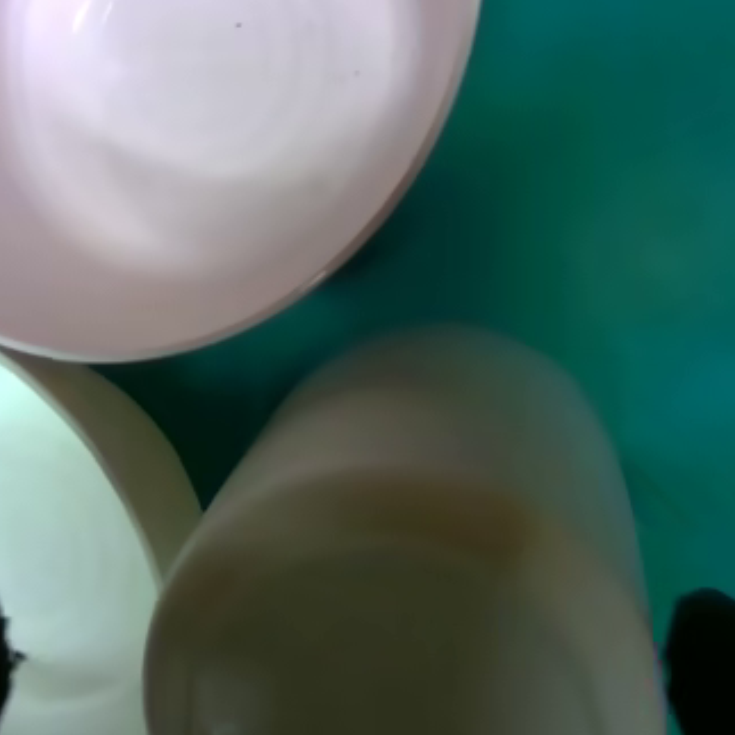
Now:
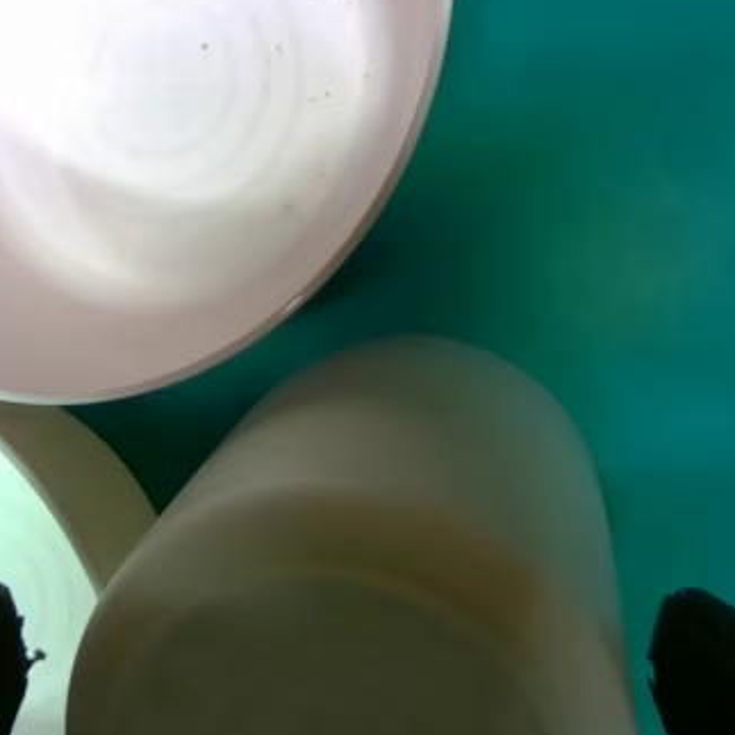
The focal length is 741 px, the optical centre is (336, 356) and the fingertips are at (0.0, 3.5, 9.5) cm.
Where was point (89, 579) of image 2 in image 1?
[138, 534]
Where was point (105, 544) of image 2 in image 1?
[151, 504]
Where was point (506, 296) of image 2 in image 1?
[524, 279]
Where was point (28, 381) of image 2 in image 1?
[64, 338]
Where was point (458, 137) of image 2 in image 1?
[481, 120]
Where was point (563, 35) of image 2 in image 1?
[582, 24]
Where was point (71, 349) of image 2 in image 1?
[109, 312]
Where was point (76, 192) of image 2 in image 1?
[112, 165]
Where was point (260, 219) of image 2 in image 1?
[289, 193]
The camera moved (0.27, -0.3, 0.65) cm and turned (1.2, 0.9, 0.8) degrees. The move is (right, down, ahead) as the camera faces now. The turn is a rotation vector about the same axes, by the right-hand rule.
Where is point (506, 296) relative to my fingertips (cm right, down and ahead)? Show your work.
Match in image 1: (524, 279)
Lens distortion: small
Corrected for the turn = (524, 279) rotated by (-1.2, -0.9, -0.8) degrees = (510, 292)
Disparity in x = 510 - 506 = 4 px, too small to triangulate
Depth by eye ≈ 14.6 cm
Right of the camera = (x - centre x) · depth / focal length = (506 - 336) · 14.6 / 741 = 3.3 cm
Down from the camera = (y - centre y) · depth / focal length = (296 - 356) · 14.6 / 741 = -1.2 cm
From the fingertips = (right, down, depth) - fingertips = (3.3, -1.2, 14.6) - (0.0, 3.5, 9.5) = (3.3, -4.7, 5.1) cm
Between the fingers? no
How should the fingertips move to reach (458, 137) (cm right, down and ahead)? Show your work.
Match in image 1: (481, 120)
Lens distortion: small
Corrected for the turn = (481, 120) rotated by (-1.2, -0.9, -0.8) degrees = (465, 136)
Disparity in x = 465 - 458 = 7 px, too small to triangulate
Depth by eye ≈ 14.5 cm
Right of the camera = (x - centre x) · depth / focal length = (458 - 336) · 14.5 / 741 = 2.4 cm
Down from the camera = (y - centre y) · depth / focal length = (137 - 356) · 14.5 / 741 = -4.3 cm
From the fingertips = (right, down, depth) - fingertips = (2.4, -4.3, 14.5) - (0.0, 3.5, 9.5) = (2.4, -7.8, 5.0) cm
Between the fingers? no
